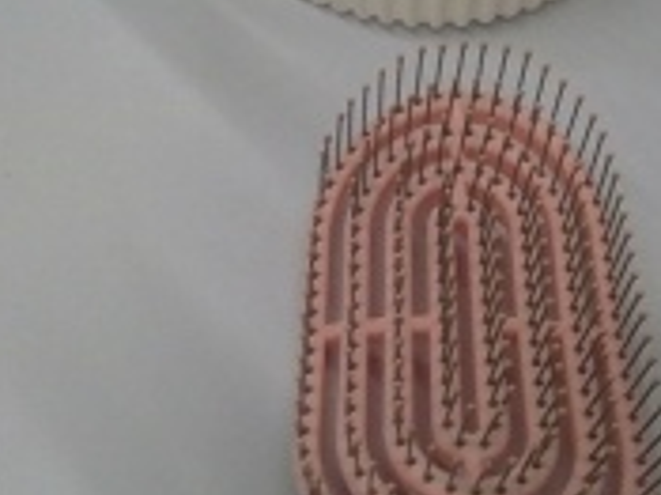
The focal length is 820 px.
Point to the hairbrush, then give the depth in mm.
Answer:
[470, 330], 175 mm

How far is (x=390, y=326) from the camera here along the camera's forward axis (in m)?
0.176

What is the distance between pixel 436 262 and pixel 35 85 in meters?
0.133

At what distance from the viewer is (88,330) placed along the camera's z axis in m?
0.192

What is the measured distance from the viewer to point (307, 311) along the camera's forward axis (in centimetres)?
18.3

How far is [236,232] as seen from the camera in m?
0.204

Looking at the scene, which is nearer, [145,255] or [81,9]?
[145,255]

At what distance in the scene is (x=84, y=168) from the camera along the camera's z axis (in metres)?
0.219

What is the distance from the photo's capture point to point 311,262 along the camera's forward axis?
187mm

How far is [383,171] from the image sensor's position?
195mm

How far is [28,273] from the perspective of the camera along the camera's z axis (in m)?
0.202

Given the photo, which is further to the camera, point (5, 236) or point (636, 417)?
point (5, 236)

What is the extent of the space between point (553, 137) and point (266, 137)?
0.074 meters

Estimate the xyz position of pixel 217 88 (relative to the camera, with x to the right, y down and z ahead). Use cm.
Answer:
(-3.2, -4.5, 23.1)

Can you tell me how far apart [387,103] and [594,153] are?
0.181ft

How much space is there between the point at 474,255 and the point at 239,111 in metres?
0.081

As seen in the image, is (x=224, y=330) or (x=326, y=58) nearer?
(x=224, y=330)

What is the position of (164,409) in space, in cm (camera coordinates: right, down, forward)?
(-3.7, 3.6, 18.0)
